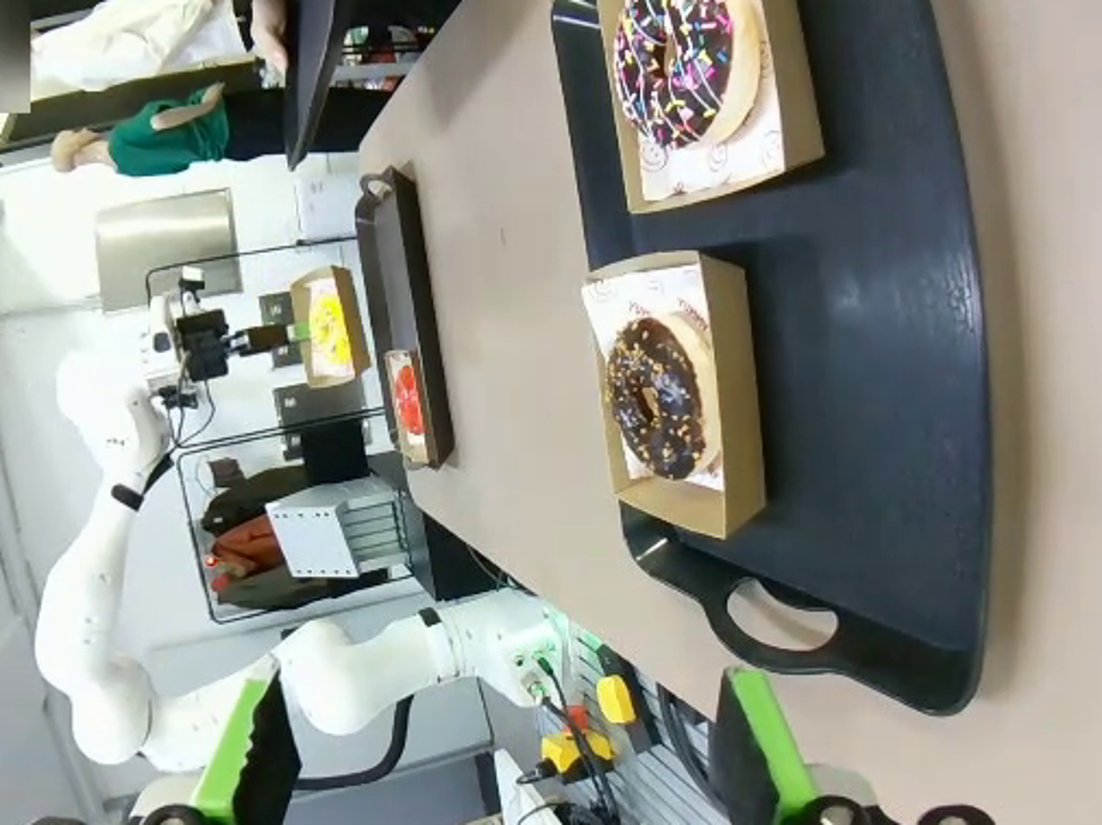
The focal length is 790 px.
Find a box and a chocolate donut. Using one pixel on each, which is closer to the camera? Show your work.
Box: at (776, 140), depth ≈ 29.8 cm
Chocolate donut: at (660, 368), depth ≈ 42.0 cm
Comparison: 29.8 < 42.0
Closer: box
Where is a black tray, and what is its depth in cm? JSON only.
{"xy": [854, 249], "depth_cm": 30.4}
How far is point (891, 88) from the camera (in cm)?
25.9
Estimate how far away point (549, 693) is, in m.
1.12
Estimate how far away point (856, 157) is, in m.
0.29
